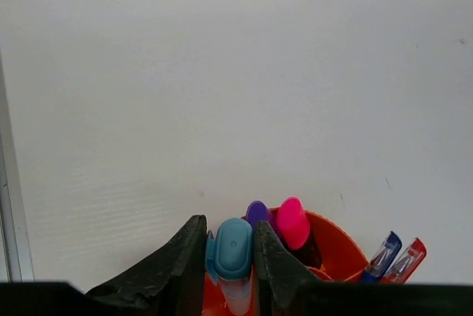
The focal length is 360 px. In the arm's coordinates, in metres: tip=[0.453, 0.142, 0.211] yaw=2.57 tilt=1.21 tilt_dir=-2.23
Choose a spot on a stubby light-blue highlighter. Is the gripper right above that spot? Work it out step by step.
Stubby light-blue highlighter: at (230, 253)
Spot straight below the gripper: (229, 227)
Offset right in the image ~ -0.002 m
Offset up in the image ~ -0.012 m
Image right, in the arm's axes = (cos(yaw), sin(yaw)) = (cos(2.57), sin(2.57)) = (-0.841, 0.541)
Image up, in the arm's axes = (-sin(yaw), cos(yaw)) = (-0.541, -0.841)
Move = offset right * image right + offset up * image up = -0.002 * (-0.841, 0.541) + (-0.012) * (-0.541, -0.841) = (0.008, 0.009) m
New position = tip + move = (0.453, 0.142) + (0.008, 0.009) = (0.461, 0.151) m
Distance to move = sqrt(0.008**2 + 0.009**2) = 0.012 m
Lined up (within 0.02 m)? 0.012 < 0.02, so yes
